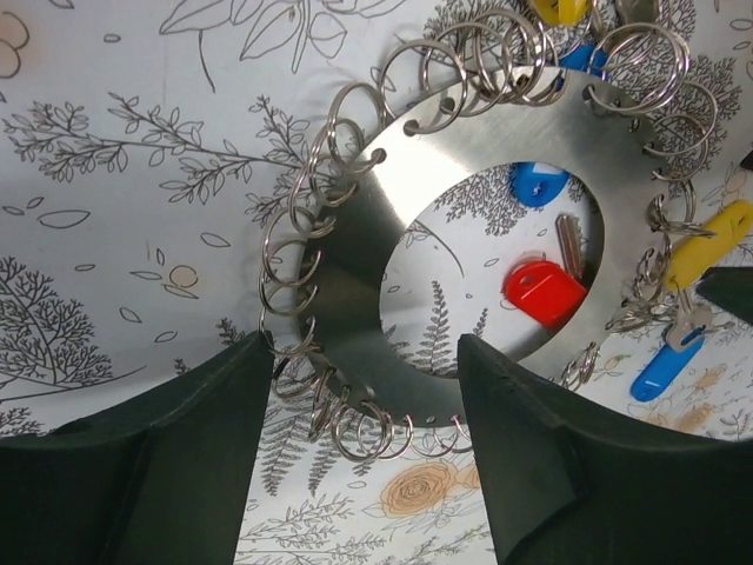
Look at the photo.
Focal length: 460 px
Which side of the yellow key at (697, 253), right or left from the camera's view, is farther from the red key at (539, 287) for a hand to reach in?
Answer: right
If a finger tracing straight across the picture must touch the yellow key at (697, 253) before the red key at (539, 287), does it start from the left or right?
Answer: right
